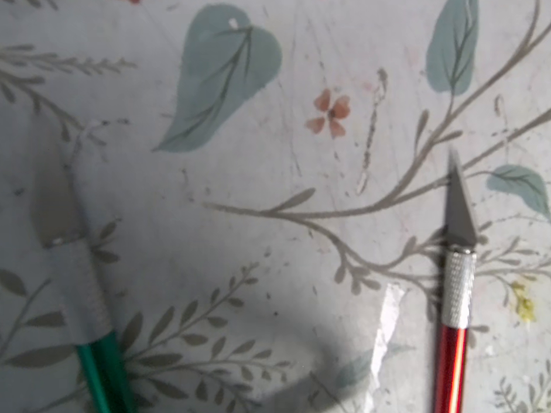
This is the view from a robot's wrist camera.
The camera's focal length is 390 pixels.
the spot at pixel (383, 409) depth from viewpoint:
108 mm.
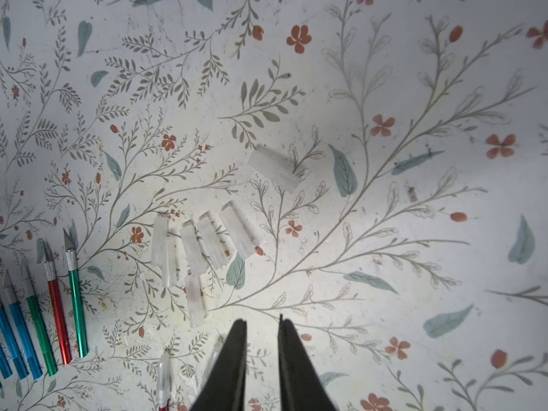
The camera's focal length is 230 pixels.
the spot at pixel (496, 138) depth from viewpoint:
135 mm.
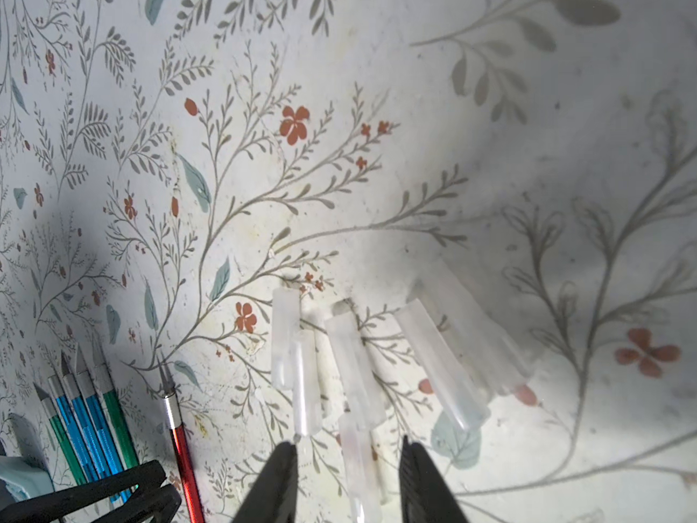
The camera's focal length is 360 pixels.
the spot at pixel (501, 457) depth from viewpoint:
119 mm.
